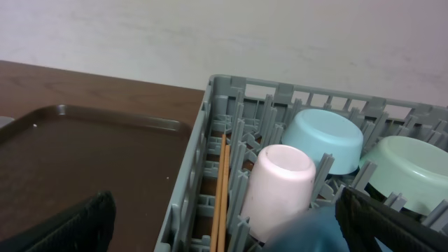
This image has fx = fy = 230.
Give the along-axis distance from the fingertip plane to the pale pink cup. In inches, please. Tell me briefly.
Approximately 3.6 in.

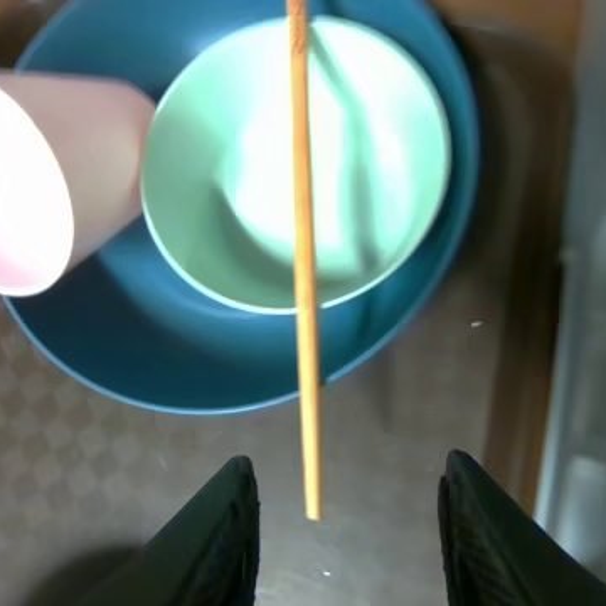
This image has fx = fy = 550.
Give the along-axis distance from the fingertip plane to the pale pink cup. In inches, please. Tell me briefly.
Approximately 4.2 in.

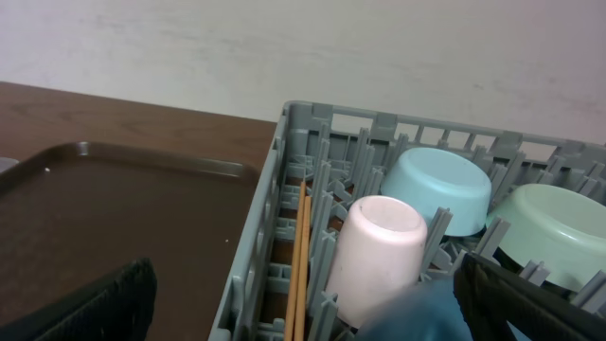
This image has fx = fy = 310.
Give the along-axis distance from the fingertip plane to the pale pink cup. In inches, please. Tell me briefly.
Approximately 3.6 in.

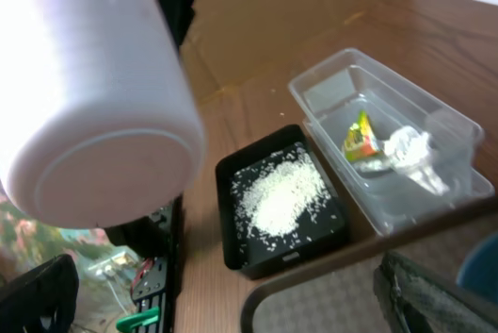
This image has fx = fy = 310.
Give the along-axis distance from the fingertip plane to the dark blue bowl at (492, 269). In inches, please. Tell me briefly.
Approximately 5.8 in.

